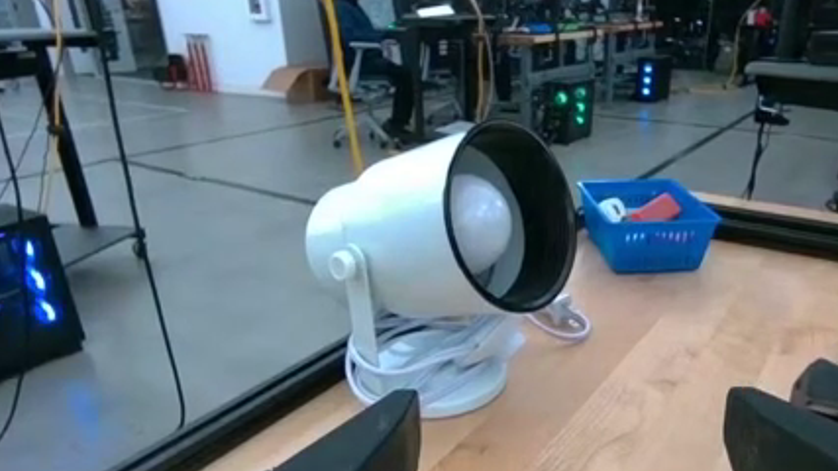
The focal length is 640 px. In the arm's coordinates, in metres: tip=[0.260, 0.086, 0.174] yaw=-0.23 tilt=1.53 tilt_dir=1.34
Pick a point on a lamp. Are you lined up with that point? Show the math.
Lamp: pixel (442, 234)
Spot straight below the gripper: below the picture
Gap right in the picture ≈ -0.044 m
Gap up in the picture ≈ 0.214 m
Picture right, in the arm's axes = (cos(yaw), sin(yaw)) = (cos(-0.23), sin(-0.23)) = (0.974, -0.228)
Picture up, in the arm's axes = (-sin(yaw), cos(yaw)) = (0.228, 0.974)
Move = gap right · picture right + gap up · picture up = -0.044 · (0.974, -0.228) + 0.214 · (0.228, 0.974) = (0.006, 0.218) m
Target = tip + move = (0.260, 0.086) + (0.006, 0.218) = (0.266, 0.304) m
Length of the move = √(0.006² + 0.218²) = 0.218 m
Lined up (within 0.02 m)? 0.218 ≥ 0.02, so no
